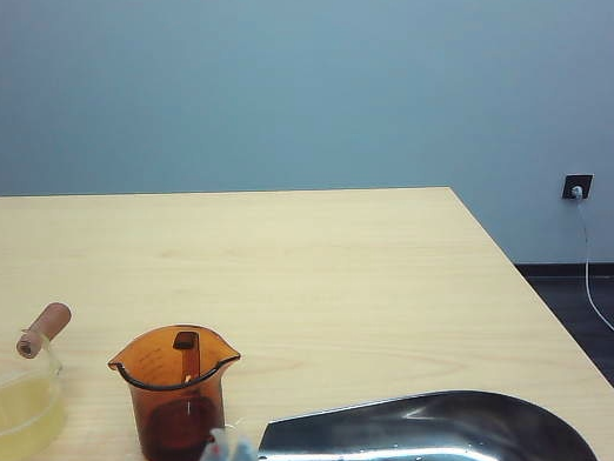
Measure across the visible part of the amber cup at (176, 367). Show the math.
Actual size ≈ 7.1 cm
Endpoints: (161, 327), (205, 440)
Apparent size = √((205 − 161)² + (440 − 327)²) = 121 px
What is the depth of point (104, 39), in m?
1.560
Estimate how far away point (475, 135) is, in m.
1.766
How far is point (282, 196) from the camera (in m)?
0.703
